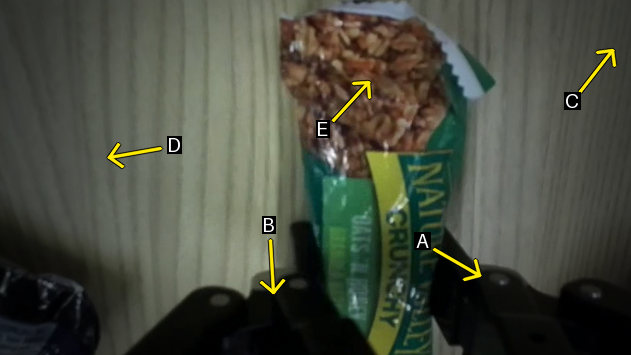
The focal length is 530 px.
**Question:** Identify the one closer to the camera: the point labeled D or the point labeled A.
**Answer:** The point labeled A.

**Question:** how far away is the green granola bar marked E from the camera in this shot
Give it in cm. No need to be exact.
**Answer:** 13 cm.

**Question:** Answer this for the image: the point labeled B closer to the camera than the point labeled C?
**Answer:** Yes.

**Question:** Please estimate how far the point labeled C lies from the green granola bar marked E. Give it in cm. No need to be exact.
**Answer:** 8 cm.

